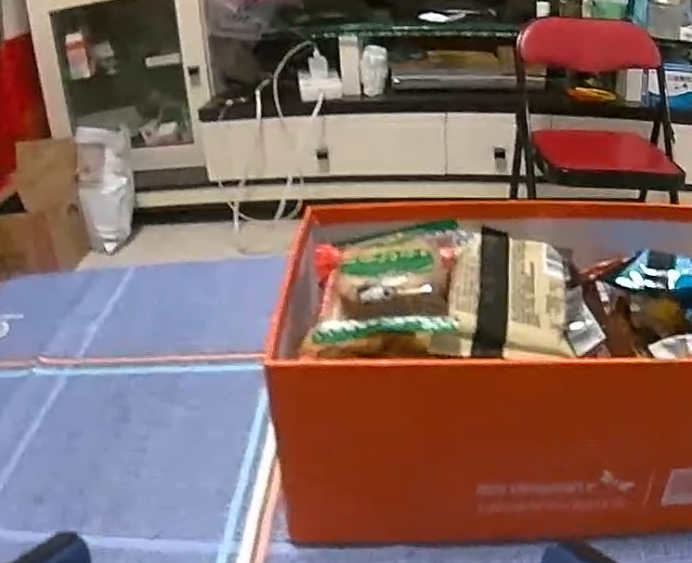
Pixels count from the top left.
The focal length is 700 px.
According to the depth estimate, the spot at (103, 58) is 1.694 metres from the camera.
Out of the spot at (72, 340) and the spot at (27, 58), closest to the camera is the spot at (72, 340).
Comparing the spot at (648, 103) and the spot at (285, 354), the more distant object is the spot at (648, 103).
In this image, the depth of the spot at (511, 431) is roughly 0.265 metres.
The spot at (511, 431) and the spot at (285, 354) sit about 0.101 metres from each other.
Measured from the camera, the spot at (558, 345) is 0.298 metres away.
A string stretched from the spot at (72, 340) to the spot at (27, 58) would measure 1.448 metres.
